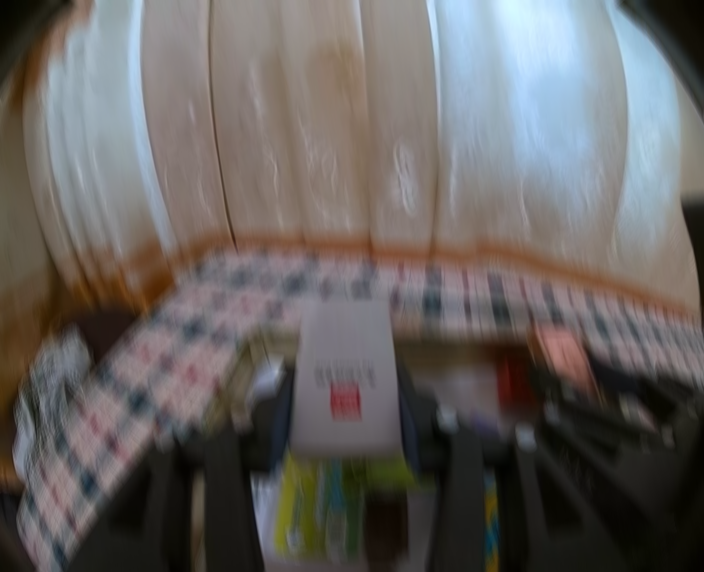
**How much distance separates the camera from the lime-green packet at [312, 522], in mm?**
Around 103 millimetres.

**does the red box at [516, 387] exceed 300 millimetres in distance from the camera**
Nope.

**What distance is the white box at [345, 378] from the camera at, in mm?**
Around 101 millimetres.

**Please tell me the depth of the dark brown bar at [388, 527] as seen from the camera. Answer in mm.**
Around 108 millimetres.

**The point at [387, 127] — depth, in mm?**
Around 248 millimetres.

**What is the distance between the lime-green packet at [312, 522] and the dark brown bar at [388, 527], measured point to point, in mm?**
Around 42 millimetres.

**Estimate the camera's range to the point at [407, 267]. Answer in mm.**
Around 350 millimetres.

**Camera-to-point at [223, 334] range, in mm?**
Around 267 millimetres.

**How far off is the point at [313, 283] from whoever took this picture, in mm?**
Around 334 millimetres.

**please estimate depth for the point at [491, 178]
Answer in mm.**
Around 268 millimetres.

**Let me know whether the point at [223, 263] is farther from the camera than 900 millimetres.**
Nope.

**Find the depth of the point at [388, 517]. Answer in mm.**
Around 113 millimetres.

